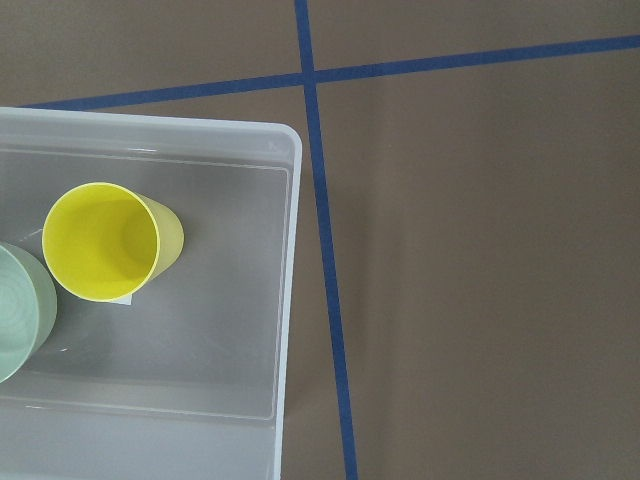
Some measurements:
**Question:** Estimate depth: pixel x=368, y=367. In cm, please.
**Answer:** From where the picture was taken, pixel x=368, y=367 is about 38 centimetres away.

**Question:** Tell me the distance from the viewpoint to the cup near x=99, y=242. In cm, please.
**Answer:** The cup near x=99, y=242 appears at a camera distance of 35 centimetres.

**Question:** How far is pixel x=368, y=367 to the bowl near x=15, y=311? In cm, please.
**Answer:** Between pixel x=368, y=367 and the bowl near x=15, y=311, the distance is 30 centimetres.

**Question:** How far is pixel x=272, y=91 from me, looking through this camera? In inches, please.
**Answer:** Pixel x=272, y=91 has a depth from the camera of 15 inches.

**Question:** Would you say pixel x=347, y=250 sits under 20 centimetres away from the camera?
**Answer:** No.

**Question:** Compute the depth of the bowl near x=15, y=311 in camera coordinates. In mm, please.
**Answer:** The bowl near x=15, y=311 appears at a camera distance of 385 millimetres.

